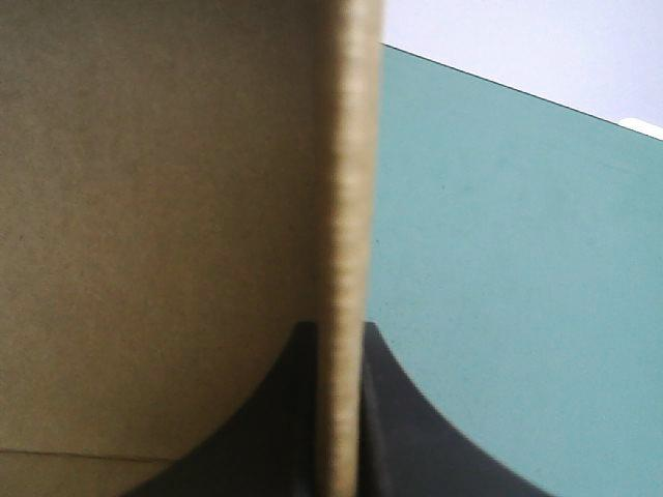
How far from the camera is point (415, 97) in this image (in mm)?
519

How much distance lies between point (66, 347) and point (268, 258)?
63mm

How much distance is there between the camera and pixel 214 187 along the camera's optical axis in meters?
0.135

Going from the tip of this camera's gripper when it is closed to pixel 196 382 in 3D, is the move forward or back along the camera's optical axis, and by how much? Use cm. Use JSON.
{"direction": "forward", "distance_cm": 2.5}

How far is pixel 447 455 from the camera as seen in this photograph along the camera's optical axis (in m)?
0.069

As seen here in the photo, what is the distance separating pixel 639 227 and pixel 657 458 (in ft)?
0.678

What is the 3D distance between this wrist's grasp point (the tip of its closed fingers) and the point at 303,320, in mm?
23

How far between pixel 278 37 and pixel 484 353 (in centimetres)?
37.6

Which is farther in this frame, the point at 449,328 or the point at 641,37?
the point at 641,37

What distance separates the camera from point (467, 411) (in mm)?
418

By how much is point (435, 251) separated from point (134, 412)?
0.351 m

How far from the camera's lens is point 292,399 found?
0.084m

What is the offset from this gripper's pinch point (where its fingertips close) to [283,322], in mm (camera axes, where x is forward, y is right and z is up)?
(22, -15, 4)

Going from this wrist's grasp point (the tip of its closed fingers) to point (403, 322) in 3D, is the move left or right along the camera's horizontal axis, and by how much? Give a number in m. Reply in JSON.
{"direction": "right", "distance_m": 0.061}

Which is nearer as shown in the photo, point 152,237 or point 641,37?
point 152,237

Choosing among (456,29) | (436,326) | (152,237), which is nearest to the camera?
(152,237)

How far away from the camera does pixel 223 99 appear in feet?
0.426

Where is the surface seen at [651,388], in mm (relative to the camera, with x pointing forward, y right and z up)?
(445, 276, -142)

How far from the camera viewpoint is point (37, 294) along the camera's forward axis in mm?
142

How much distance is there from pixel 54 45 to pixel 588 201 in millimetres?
492

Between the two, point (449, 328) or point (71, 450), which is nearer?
point (71, 450)

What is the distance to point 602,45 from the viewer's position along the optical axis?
1.871ft

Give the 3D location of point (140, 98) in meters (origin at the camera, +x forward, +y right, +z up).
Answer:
(0.130, -0.048, 0.032)

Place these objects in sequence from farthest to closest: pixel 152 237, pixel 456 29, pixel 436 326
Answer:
pixel 456 29
pixel 436 326
pixel 152 237

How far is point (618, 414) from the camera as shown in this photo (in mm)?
433

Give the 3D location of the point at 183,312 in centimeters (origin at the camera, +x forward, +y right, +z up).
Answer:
(14.3, -4.1, -2.4)

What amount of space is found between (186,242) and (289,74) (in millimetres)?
52
